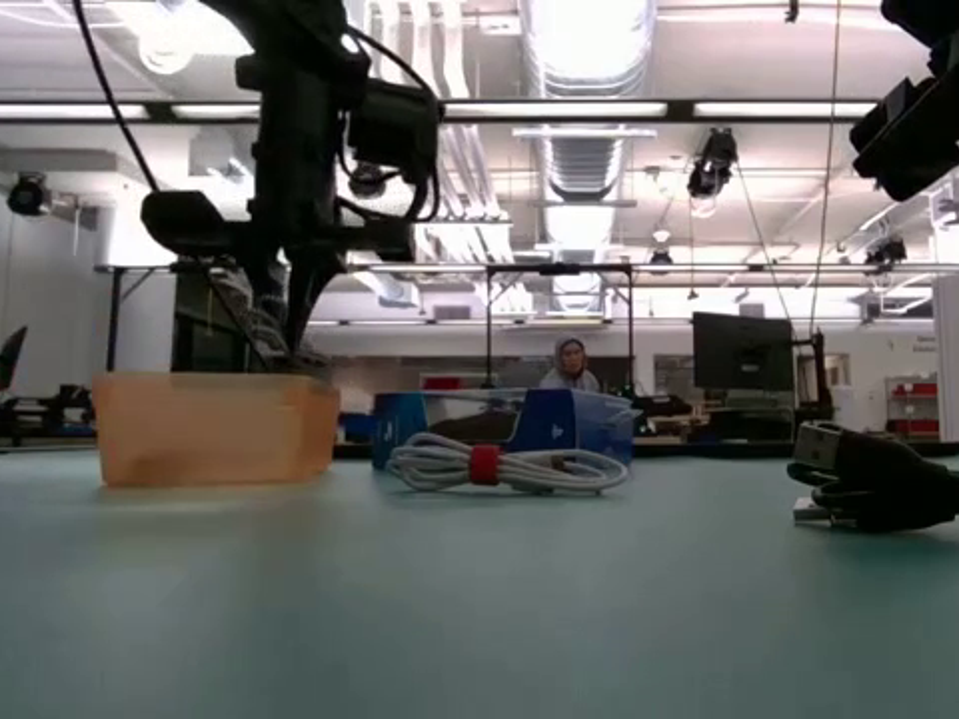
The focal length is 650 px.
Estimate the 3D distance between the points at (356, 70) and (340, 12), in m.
0.041
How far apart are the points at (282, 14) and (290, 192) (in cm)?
13.3
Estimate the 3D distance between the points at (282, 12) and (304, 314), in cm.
22.1
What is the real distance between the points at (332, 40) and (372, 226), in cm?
14.5
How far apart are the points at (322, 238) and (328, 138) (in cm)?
7.6
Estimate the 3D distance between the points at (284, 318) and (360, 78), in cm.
19.8
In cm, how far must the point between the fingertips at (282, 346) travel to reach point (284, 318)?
2.4
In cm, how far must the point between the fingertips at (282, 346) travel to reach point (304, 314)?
2.9
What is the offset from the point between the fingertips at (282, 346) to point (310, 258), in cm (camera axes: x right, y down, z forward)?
2.8, -6.3, -1.8
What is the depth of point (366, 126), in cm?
50.2
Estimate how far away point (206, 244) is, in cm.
51.2
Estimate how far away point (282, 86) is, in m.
0.479
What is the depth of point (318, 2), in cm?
48.3
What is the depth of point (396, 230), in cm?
47.6
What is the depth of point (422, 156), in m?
0.528
